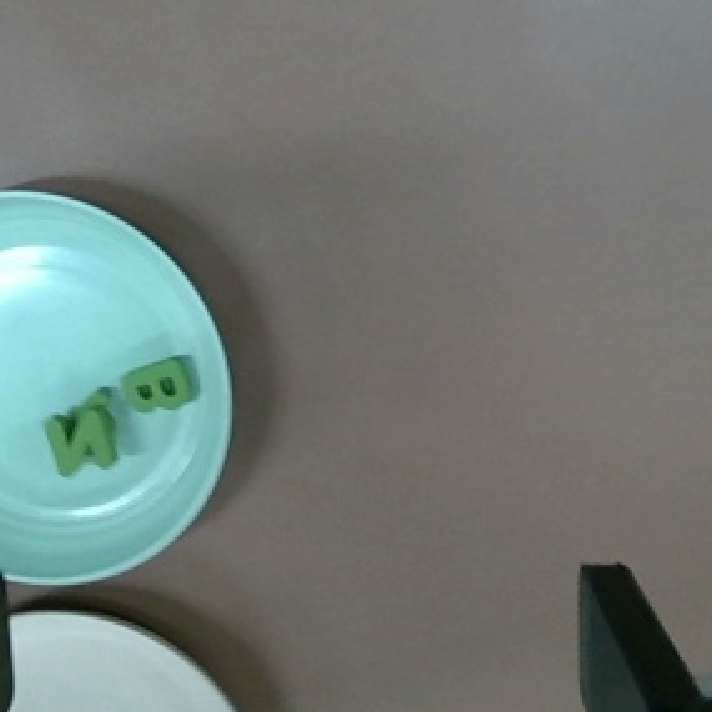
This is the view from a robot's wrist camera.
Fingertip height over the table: 30.7 cm
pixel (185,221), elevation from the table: 0.0 cm
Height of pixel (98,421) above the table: 1.8 cm
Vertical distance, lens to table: 45.8 cm
